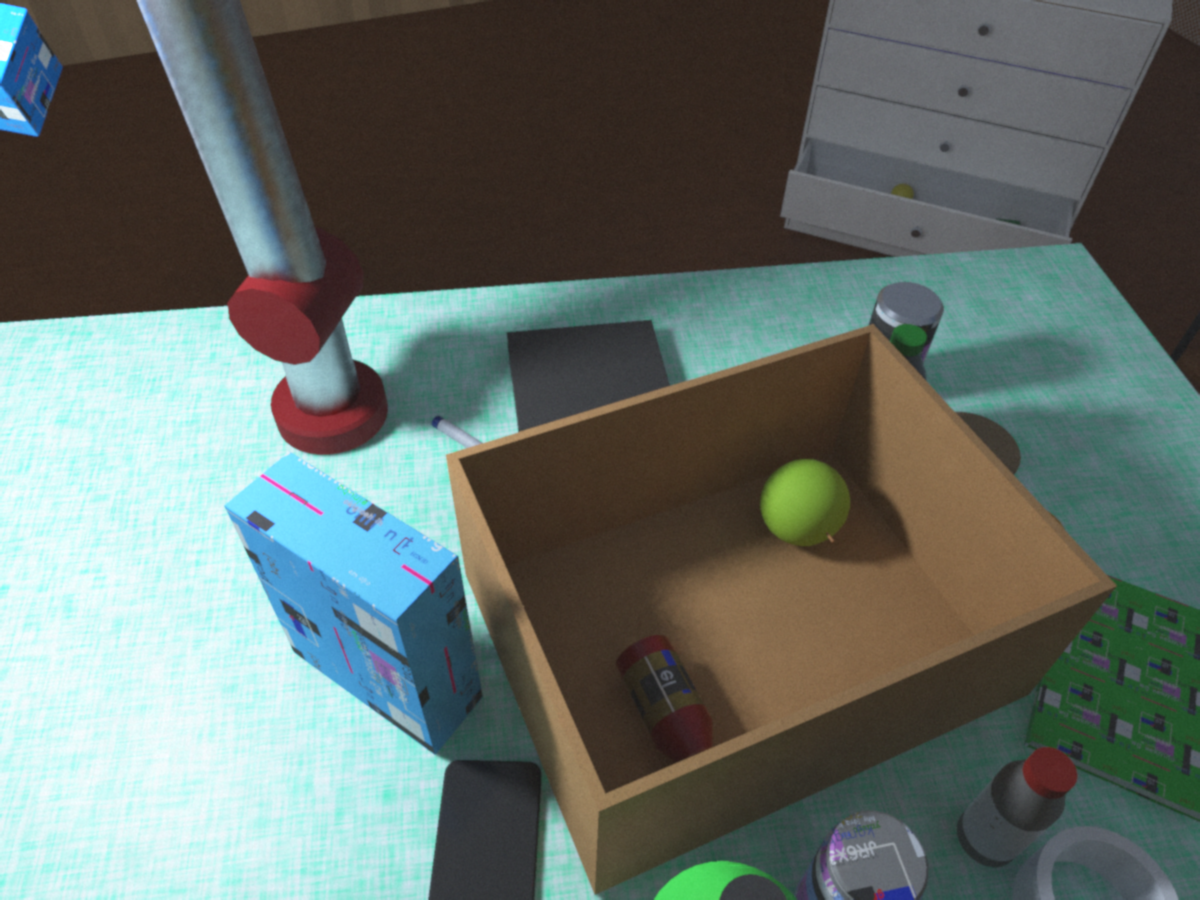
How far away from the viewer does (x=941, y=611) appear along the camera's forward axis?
83.3 cm

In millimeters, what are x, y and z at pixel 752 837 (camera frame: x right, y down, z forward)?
(116, 294, 704)

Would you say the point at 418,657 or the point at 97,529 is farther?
the point at 97,529

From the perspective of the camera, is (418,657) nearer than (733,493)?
Yes

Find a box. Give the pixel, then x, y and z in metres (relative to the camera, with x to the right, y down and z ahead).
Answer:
(362, 597), at (-0.152, 0.094, 0.594)

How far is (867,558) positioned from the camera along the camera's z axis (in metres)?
0.869

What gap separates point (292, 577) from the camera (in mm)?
655

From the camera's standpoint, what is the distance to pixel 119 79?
3294mm

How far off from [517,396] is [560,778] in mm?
427

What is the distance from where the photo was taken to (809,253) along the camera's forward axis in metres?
2.708

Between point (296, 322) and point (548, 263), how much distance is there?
1.895m

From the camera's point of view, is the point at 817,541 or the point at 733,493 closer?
the point at 817,541

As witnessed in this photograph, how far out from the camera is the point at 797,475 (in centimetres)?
83.1

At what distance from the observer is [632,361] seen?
100.6 centimetres

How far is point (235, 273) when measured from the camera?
2601mm

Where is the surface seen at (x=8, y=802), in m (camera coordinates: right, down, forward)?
(-0.453, 0.270, 0.711)

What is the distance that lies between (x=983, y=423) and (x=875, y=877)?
1.834ft

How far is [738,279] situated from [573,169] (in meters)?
1.973
